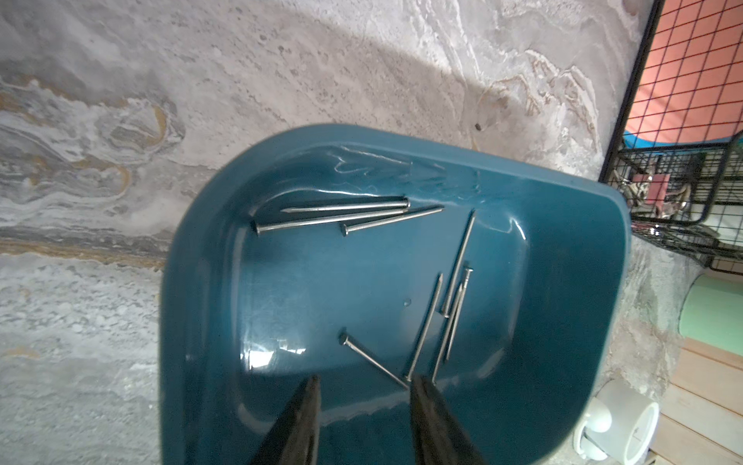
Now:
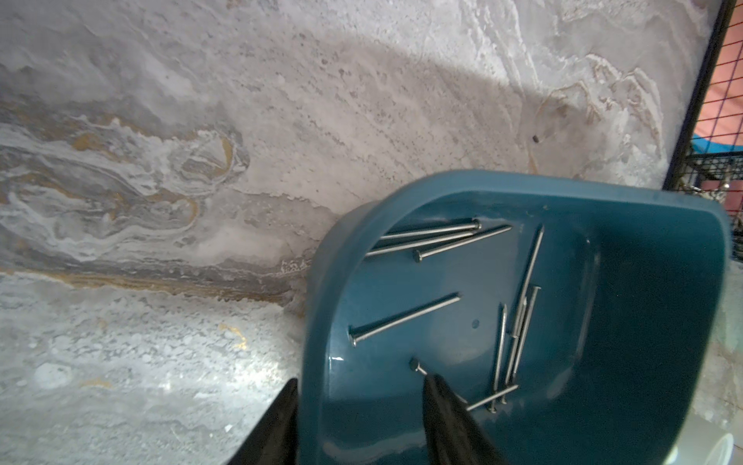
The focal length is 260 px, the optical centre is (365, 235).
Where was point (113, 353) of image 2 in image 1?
[39, 322]
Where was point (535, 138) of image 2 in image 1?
[478, 126]
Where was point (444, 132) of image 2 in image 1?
[388, 115]
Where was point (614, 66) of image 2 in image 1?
[552, 62]
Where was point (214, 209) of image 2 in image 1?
[147, 179]
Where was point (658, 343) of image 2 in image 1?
[581, 315]
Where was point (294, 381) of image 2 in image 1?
on the gripper
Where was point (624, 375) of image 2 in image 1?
[555, 346]
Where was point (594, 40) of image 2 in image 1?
[533, 37]
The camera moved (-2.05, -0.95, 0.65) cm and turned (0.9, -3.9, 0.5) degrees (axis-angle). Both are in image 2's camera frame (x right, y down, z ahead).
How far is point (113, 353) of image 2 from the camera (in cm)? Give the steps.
Same point in image 1: (39, 322)
Lens distortion: small, but non-square pixels can throw off triangulation
Depth by eye ~ 10.4 cm
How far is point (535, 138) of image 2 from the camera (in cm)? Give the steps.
Same point in image 1: (478, 126)
Lens distortion: small
With the camera's turn undone = (478, 126) rotated by (-0.9, 3.9, -0.5) degrees = (498, 126)
Parallax in x = 498 - 535 = -37 px
Pixels from centre = 498 - 365 = 133 px
Depth = (focal length * move right - pixels from centre * move ahead) / parallax = (260 * (-2.05) - 133 * 0.65) / (-37) = (-533 - 86.45) / (-37) = -619.45 / (-37) = 16.7 cm
